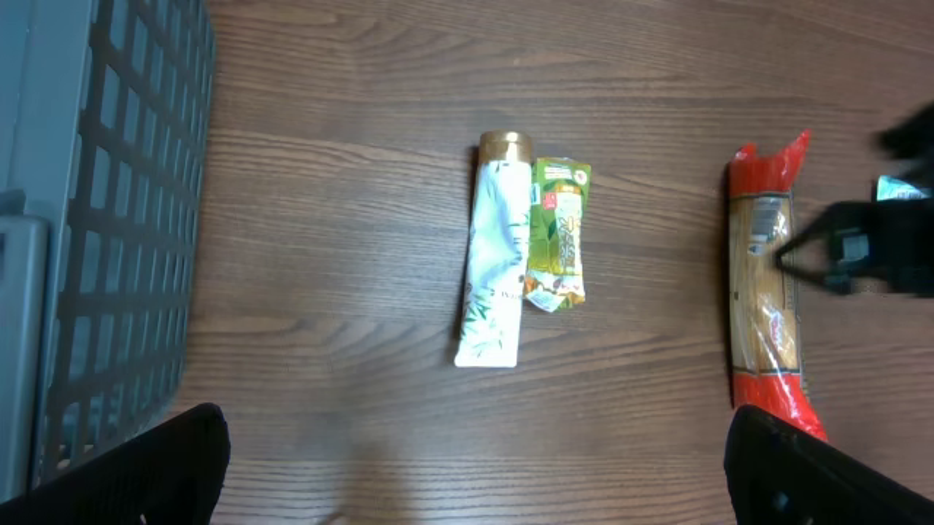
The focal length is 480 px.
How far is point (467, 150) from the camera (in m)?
0.459
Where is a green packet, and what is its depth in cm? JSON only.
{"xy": [559, 174], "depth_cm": 43.2}
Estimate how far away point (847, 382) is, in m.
0.534
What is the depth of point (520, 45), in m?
0.480
